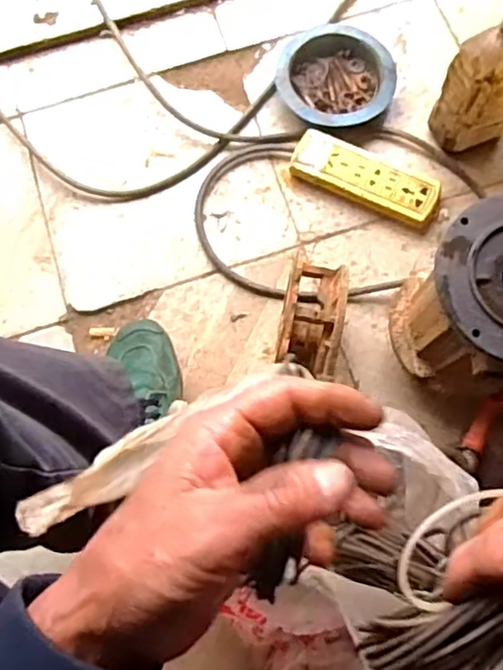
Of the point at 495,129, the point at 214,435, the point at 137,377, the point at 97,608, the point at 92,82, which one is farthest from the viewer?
the point at 92,82

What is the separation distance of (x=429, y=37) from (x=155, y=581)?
2.766 ft

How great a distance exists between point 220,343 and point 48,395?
0.310 meters

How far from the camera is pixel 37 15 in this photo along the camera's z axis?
86.1 centimetres

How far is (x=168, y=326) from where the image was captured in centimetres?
77.7

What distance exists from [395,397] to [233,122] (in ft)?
1.344

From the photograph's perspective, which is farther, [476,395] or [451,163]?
[451,163]

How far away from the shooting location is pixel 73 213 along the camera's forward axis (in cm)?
81.4

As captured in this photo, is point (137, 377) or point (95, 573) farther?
point (137, 377)

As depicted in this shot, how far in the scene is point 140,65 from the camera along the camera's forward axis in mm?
840

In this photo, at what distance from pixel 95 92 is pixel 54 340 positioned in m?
0.353

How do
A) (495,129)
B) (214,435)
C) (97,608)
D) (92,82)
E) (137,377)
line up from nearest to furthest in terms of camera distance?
(97,608), (214,435), (137,377), (495,129), (92,82)

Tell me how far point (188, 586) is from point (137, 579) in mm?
20

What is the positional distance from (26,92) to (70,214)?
0.196 m

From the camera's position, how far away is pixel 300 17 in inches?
34.42

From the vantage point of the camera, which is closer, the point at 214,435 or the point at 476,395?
the point at 214,435

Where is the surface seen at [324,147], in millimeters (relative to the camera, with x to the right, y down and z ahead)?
(92, -239, 788)

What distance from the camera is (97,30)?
868 millimetres

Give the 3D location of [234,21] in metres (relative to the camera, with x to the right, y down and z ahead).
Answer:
(-0.024, -0.451, 0.875)

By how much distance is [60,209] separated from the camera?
0.814 m

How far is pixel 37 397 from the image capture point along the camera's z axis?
1.554 feet

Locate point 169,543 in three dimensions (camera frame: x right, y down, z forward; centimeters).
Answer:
(-3.1, 7.8, 24.7)

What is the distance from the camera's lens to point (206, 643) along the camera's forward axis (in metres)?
0.703
